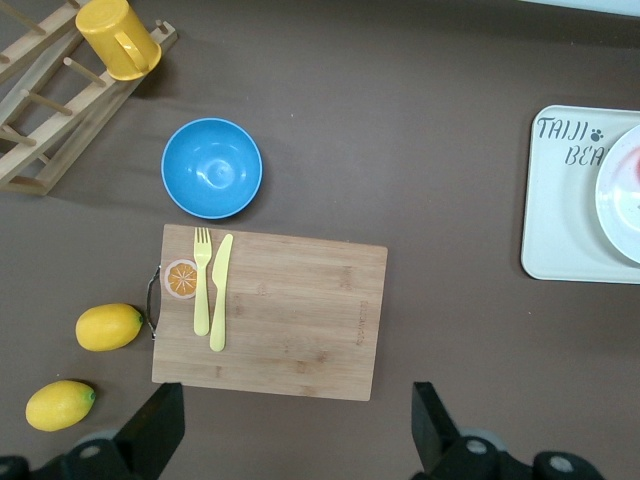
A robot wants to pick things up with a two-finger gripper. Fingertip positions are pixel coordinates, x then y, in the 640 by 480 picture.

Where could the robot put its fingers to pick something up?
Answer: [[44, 378], [84, 426]]

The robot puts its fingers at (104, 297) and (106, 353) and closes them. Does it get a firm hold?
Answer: Yes

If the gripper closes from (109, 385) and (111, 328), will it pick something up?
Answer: No

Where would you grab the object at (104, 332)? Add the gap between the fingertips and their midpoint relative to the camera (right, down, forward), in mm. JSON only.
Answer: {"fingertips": [[109, 296], [116, 353]], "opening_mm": 83, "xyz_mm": [-303, 117, 556]}

